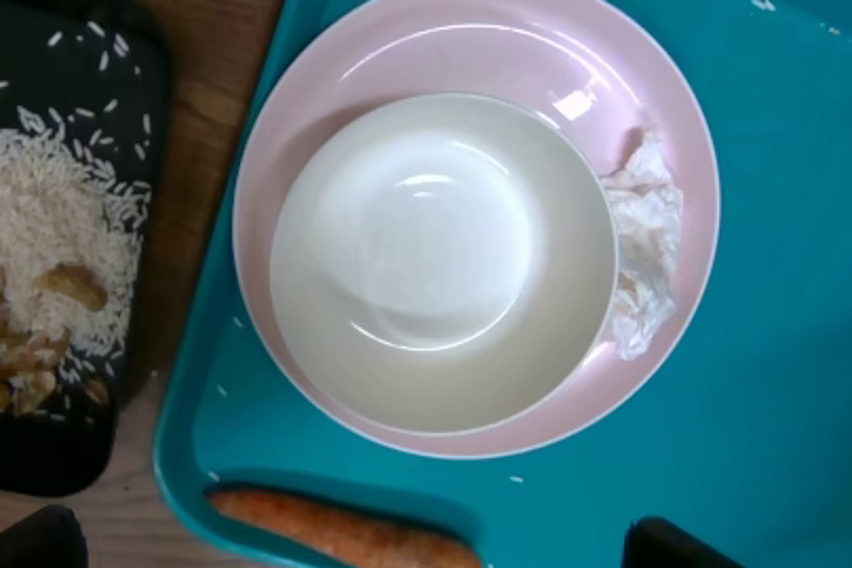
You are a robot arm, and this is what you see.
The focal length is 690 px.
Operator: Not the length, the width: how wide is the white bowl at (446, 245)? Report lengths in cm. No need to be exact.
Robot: 12cm
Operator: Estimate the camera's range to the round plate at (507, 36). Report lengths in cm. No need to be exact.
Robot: 26cm
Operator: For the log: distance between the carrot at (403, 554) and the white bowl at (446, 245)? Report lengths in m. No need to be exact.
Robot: 0.13m
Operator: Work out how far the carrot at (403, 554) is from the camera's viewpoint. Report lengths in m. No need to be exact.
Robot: 0.29m
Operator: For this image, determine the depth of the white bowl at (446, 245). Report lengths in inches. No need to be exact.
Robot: 11in
